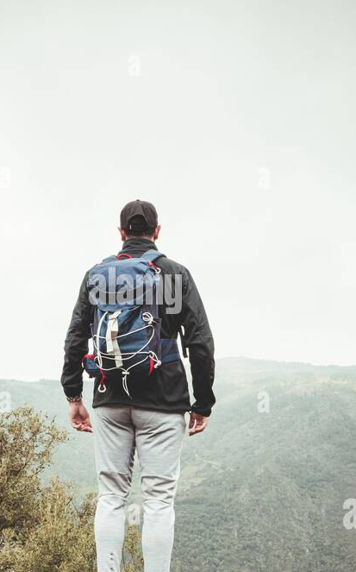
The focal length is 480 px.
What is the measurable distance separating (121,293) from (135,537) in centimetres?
1601

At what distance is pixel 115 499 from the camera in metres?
3.88

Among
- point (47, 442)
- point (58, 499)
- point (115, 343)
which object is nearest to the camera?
point (115, 343)

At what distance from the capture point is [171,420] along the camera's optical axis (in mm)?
3934

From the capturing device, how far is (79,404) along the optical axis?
413 cm

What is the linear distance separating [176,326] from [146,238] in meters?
0.92

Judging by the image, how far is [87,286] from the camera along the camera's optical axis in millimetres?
4345

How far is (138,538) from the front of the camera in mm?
17887

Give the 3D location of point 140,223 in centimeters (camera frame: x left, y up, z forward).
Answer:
(38, 57, 459)

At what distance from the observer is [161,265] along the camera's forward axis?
14.3 ft

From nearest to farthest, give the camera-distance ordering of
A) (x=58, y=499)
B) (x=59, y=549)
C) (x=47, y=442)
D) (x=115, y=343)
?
(x=115, y=343), (x=59, y=549), (x=58, y=499), (x=47, y=442)

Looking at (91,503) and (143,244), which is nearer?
(143,244)

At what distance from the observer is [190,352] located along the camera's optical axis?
4.24 meters

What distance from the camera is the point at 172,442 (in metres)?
3.92

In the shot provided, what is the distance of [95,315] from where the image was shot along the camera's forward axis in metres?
4.17

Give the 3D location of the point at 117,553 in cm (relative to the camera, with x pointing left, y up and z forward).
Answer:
(52, -226, 375)

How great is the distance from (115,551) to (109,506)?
362 mm

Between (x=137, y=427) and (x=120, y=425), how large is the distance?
16 cm

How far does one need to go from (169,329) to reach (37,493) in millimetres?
15847

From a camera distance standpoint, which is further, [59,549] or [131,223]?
[59,549]

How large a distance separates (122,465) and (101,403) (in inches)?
22.4

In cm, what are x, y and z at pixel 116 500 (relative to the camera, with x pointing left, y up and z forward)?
(54, -185, 387)
